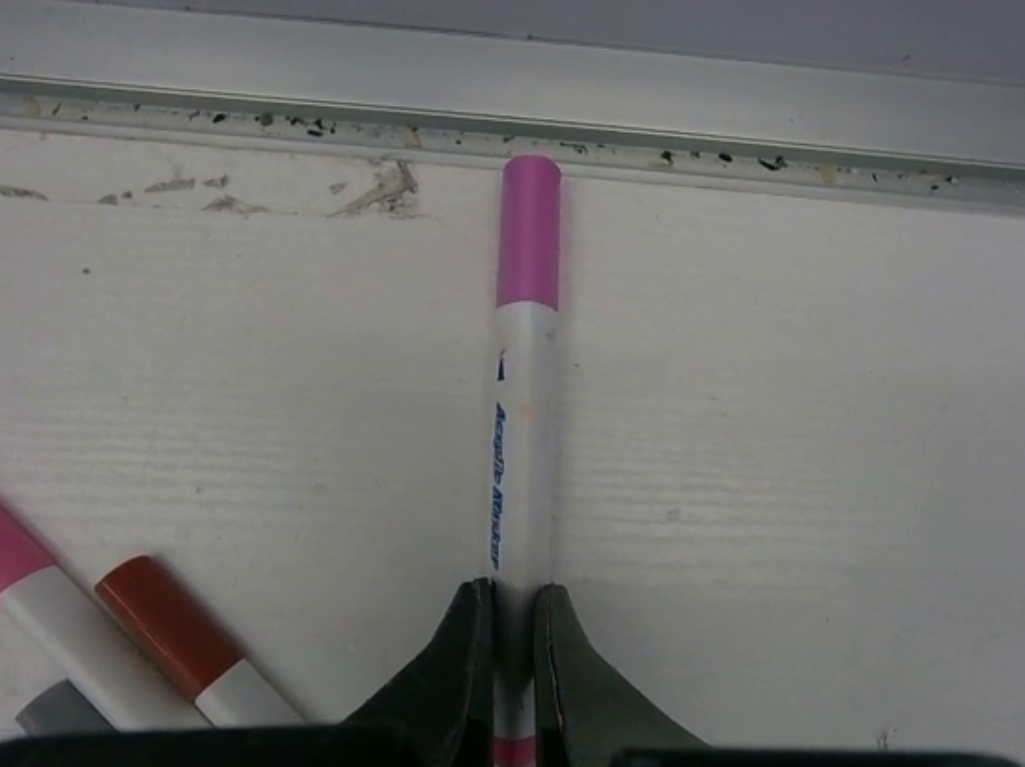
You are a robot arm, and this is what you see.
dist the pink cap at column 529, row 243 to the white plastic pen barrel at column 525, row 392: 3.0 cm
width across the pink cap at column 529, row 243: 1.2 cm
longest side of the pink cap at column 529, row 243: 2.9 cm
